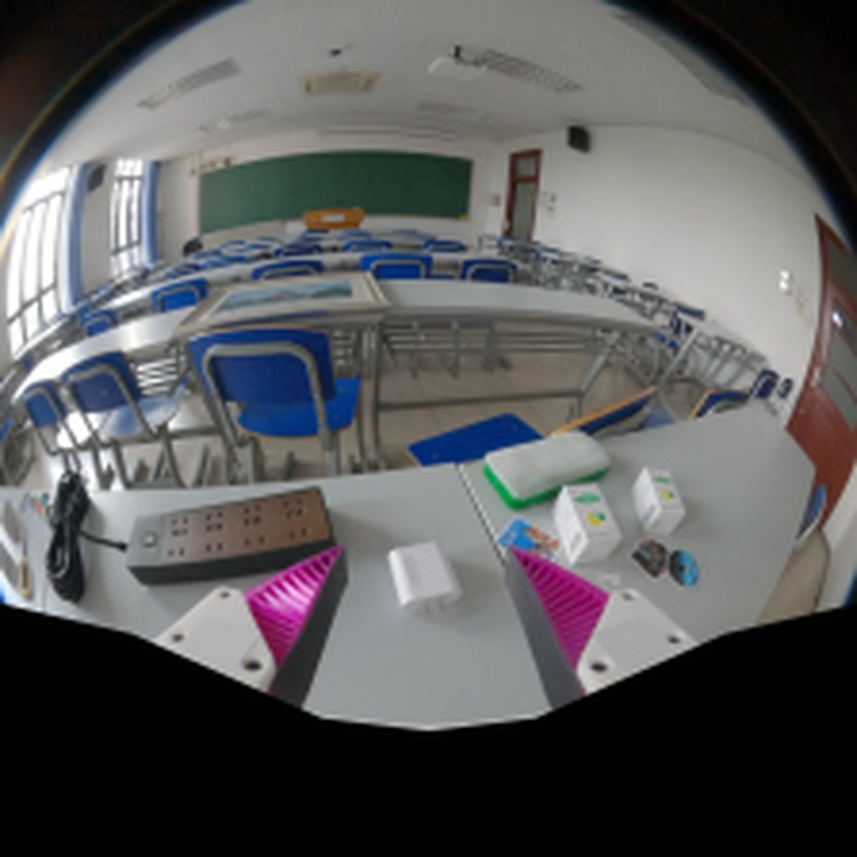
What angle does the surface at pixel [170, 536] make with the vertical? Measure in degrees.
86

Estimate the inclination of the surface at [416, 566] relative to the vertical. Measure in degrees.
87

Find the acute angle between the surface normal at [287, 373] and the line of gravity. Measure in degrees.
79

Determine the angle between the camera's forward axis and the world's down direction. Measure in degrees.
53

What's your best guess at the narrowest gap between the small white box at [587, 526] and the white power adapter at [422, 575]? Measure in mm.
116

